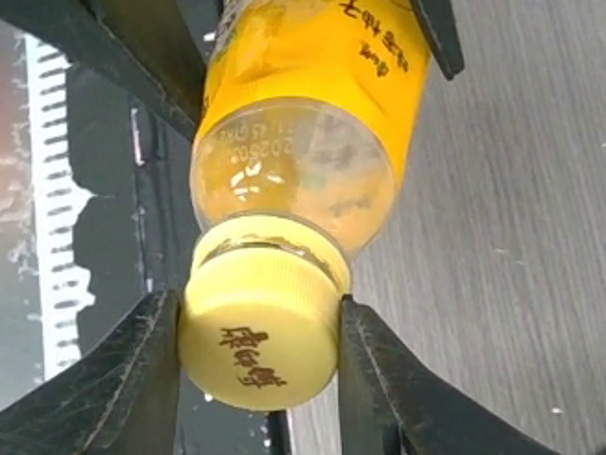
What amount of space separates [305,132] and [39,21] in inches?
2.46

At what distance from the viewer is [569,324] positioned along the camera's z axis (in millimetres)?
374

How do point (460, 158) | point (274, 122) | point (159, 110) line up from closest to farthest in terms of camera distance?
1. point (274, 122)
2. point (159, 110)
3. point (460, 158)

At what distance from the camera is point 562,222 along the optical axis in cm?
38.4

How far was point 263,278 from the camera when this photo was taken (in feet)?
0.454

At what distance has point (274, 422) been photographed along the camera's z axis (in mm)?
406

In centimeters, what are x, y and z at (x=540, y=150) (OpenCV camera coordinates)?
(11.5, -3.7, 39.3)

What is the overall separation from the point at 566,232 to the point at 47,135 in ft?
0.977

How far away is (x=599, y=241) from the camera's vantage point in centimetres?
37.7

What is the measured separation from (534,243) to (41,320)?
272 millimetres

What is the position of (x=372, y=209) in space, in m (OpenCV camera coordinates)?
(0.015, -0.004, 0.182)

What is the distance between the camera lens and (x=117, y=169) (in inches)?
17.89

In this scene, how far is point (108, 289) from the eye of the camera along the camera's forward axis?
442mm

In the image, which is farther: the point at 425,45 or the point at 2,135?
the point at 2,135

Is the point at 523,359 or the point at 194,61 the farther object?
the point at 523,359

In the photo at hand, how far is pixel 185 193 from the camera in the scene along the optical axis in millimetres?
442

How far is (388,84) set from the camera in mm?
182

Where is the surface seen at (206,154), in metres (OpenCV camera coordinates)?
(-0.022, -0.016, 0.175)

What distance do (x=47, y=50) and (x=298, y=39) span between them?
1.147 feet

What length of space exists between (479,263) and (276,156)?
243 millimetres

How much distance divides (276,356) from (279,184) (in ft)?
0.131

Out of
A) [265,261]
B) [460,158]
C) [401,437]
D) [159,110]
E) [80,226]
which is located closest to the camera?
[401,437]

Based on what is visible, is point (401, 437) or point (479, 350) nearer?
point (401, 437)
